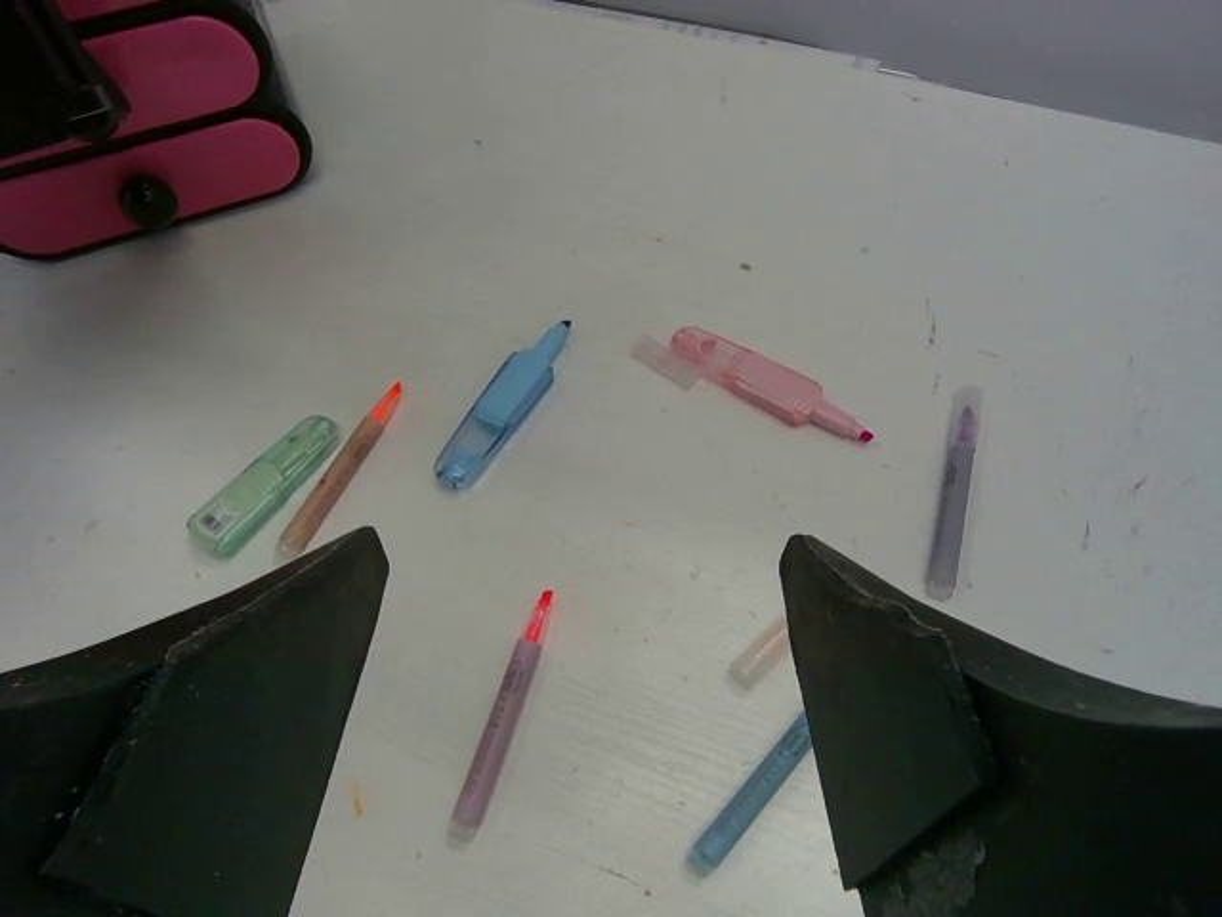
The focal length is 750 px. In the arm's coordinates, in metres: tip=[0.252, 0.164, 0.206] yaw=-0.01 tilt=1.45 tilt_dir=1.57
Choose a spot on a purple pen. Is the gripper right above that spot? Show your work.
Purple pen: pixel (516, 686)
Where the gripper would land: (615, 753)
Gap right in the image ≈ -0.042 m
Gap up in the image ≈ 0.026 m
Image right, in the arm's axes = (cos(yaw), sin(yaw)) = (cos(-0.01), sin(-0.01)) = (1.000, -0.010)
Image up, in the arm's axes = (-sin(yaw), cos(yaw)) = (0.010, 1.000)
Move = gap right × image right + gap up × image up = -0.042 × (1.000, -0.010) + 0.026 × (0.010, 1.000) = (-0.042, 0.026) m
Goal = tip + move = (0.252, 0.164) + (-0.042, 0.026) = (0.210, 0.190) m
Length of the move = √((-0.042)² + 0.026²) = 0.049 m
Lined up (within 0.02 m)? 0.049 ≥ 0.02, so no
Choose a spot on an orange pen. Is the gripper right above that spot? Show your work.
Orange pen: pixel (325, 495)
Where the gripper would land: (615, 753)
Gap right in the image ≈ -0.143 m
Gap up in the image ≈ 0.118 m
Image right, in the arm's axes = (cos(yaw), sin(yaw)) = (cos(-0.01), sin(-0.01)) = (1.000, -0.010)
Image up, in the arm's axes = (-sin(yaw), cos(yaw)) = (0.010, 1.000)
Move = gap right × image right + gap up × image up = -0.143 × (1.000, -0.010) + 0.118 × (0.010, 1.000) = (-0.142, 0.119) m
Goal = tip + move = (0.252, 0.164) + (-0.142, 0.119) = (0.110, 0.283) m
Length of the move = √((-0.142)² + 0.119²) = 0.185 m
Lined up (within 0.02 m)? 0.185 ≥ 0.02, so no
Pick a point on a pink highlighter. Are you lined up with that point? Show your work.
Pink highlighter: pixel (791, 396)
Where the gripper would land: (615, 753)
Gap right in the image ≈ 0.089 m
Gap up in the image ≈ 0.173 m
Image right, in the arm's axes = (cos(yaw), sin(yaw)) = (cos(-0.01), sin(-0.01)) = (1.000, -0.010)
Image up, in the arm's axes = (-sin(yaw), cos(yaw)) = (0.010, 1.000)
Move = gap right × image right + gap up × image up = 0.089 × (1.000, -0.010) + 0.173 × (0.010, 1.000) = (0.091, 0.172) m
Goal = tip + move = (0.252, 0.164) + (0.091, 0.172) = (0.343, 0.336) m
Length of the move = √(0.091² + 0.172²) = 0.195 m
Lined up (within 0.02 m)? 0.195 ≥ 0.02, so no
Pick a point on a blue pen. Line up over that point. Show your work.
Blue pen: pixel (524, 377)
Where the gripper would land: (615, 753)
Gap right in the image ≈ -0.049 m
Gap up in the image ≈ 0.184 m
Image right, in the arm's axes = (cos(yaw), sin(yaw)) = (cos(-0.01), sin(-0.01)) = (1.000, -0.010)
Image up, in the arm's axes = (-sin(yaw), cos(yaw)) = (0.010, 1.000)
Move = gap right × image right + gap up × image up = -0.049 × (1.000, -0.010) + 0.184 × (0.010, 1.000) = (-0.047, 0.184) m
Goal = tip + move = (0.252, 0.164) + (-0.047, 0.184) = (0.205, 0.348) m
Length of the move = √((-0.047)² + 0.184²) = 0.190 m
Lined up already (within 0.02 m)? 0.190 ≥ 0.02, so no
